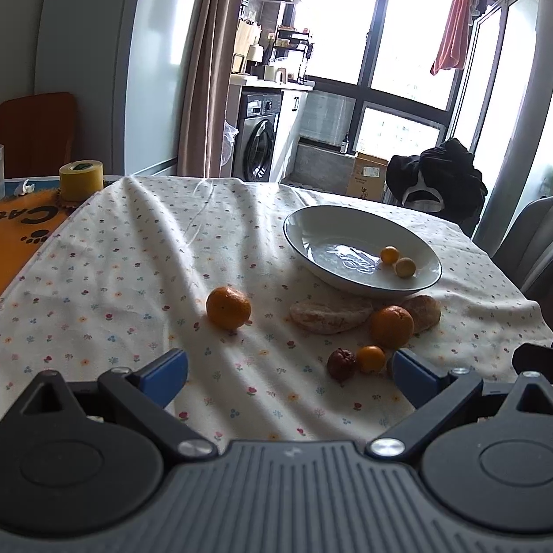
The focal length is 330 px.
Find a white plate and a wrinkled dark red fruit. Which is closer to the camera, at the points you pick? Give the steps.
White plate: pixel (338, 243), depth ≈ 45.0 cm
Wrinkled dark red fruit: pixel (340, 362), depth ≈ 26.0 cm
Depths: 26.0 < 45.0
Answer: wrinkled dark red fruit
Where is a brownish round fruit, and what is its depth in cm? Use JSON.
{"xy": [392, 324], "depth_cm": 29.2}
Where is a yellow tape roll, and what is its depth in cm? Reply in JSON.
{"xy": [83, 177], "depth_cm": 43.8}
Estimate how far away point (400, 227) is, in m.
0.470
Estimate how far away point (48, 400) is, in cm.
7.1
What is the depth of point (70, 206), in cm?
42.7
